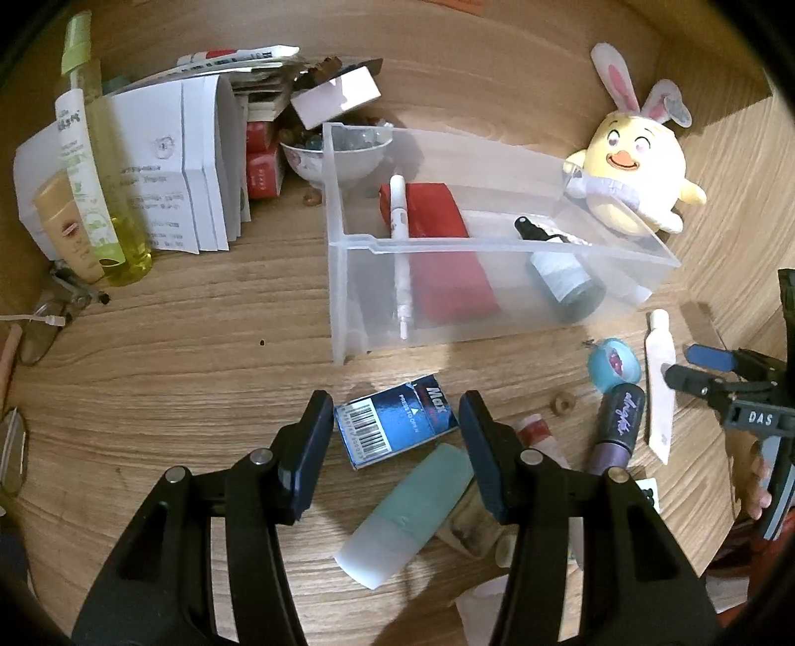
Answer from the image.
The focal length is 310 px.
**Question:** How far does the camera sit from the white pen at [398, 216]? Give it in inches. Number only.
**Answer:** 7.7

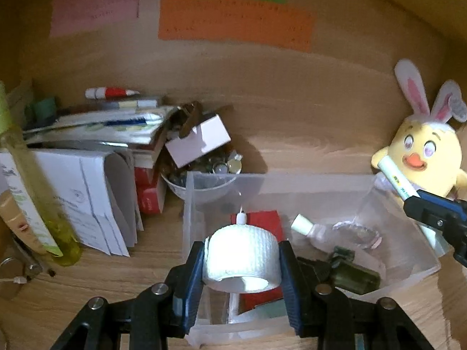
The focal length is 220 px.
**Question:** How far does the camera sit from the yellow plush chick at [424, 148]? Give it in inches. Number only.
**Answer:** 10.2

